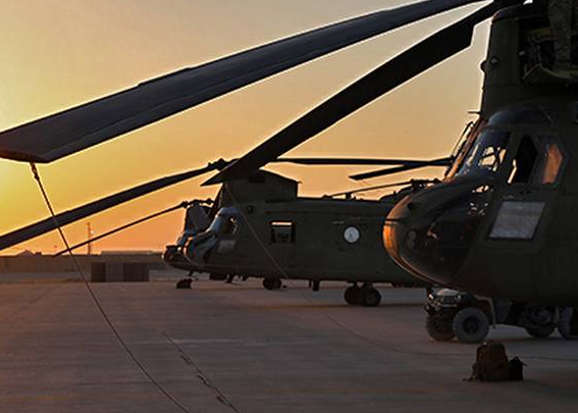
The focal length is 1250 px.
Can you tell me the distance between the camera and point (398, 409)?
12.2 metres

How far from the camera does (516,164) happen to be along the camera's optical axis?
45.4ft

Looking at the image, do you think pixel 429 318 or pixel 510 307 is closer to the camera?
pixel 510 307

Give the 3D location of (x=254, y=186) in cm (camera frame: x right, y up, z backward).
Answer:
(-100, 59, -3603)

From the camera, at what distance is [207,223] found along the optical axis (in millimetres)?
48345

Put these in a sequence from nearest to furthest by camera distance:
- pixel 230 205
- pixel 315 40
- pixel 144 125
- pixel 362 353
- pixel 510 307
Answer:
pixel 144 125, pixel 315 40, pixel 510 307, pixel 362 353, pixel 230 205

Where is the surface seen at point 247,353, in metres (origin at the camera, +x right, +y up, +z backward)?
(-0.65, -2.25, -19.34)

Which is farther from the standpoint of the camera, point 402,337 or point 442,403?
point 402,337

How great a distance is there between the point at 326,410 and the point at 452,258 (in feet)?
8.05

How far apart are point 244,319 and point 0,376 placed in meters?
13.2

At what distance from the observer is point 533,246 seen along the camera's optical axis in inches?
532

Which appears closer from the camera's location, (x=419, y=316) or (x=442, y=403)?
(x=442, y=403)

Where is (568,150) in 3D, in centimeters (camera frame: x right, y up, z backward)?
(301, 61, -1365)

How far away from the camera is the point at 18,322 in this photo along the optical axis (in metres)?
28.4

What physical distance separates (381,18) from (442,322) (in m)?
11.0

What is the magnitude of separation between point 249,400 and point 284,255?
21.5 m

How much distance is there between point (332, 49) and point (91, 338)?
14.1m

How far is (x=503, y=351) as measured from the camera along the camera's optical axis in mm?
14628

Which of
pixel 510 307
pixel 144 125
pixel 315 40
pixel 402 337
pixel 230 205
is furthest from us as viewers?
pixel 230 205

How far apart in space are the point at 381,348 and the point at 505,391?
666 centimetres

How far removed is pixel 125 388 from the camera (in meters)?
14.5

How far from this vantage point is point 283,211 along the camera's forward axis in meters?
35.2

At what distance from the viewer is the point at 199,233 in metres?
40.6
